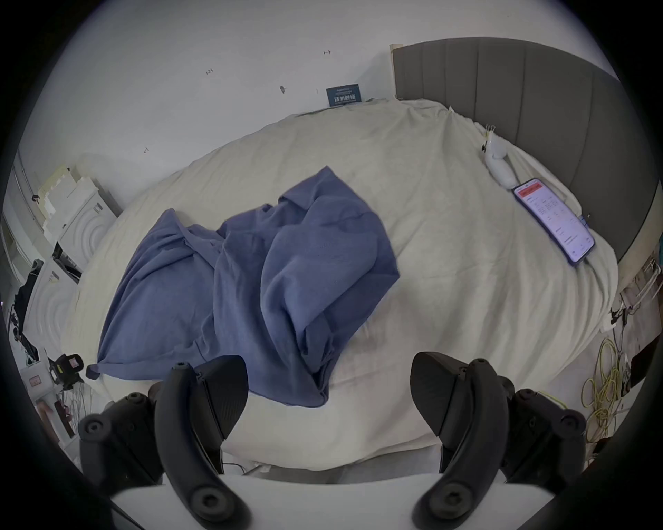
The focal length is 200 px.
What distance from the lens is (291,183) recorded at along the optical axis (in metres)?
0.33

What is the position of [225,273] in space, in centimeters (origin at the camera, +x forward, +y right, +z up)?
(17.1, -10.2, -0.8)

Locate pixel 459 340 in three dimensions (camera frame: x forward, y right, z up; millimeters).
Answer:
(137, 108, -63)

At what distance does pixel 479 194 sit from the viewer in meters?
0.22

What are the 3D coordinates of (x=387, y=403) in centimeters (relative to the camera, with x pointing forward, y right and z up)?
(12.7, 4.4, -10.9)

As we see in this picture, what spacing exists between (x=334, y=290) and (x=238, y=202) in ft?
0.98

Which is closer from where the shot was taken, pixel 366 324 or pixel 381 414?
pixel 381 414

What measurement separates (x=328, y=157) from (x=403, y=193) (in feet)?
0.62

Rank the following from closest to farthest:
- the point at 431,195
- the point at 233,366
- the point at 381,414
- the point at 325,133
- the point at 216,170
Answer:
the point at 233,366
the point at 381,414
the point at 431,195
the point at 325,133
the point at 216,170

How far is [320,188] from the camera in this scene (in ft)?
0.81

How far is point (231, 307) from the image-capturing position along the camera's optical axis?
15.1 centimetres

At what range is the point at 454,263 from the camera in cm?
17.8

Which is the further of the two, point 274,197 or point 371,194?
point 274,197

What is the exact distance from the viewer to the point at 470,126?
0.32 meters

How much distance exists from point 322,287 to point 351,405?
101 mm

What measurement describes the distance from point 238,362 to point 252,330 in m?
0.05

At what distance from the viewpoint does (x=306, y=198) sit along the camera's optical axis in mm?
239

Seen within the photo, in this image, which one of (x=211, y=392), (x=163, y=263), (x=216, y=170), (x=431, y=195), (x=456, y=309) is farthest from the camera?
(x=216, y=170)

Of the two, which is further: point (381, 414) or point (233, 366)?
point (381, 414)

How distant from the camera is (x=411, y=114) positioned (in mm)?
437

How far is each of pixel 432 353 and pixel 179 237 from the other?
423mm

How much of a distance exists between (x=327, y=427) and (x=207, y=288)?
217 millimetres

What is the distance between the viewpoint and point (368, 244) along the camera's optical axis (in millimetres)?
178
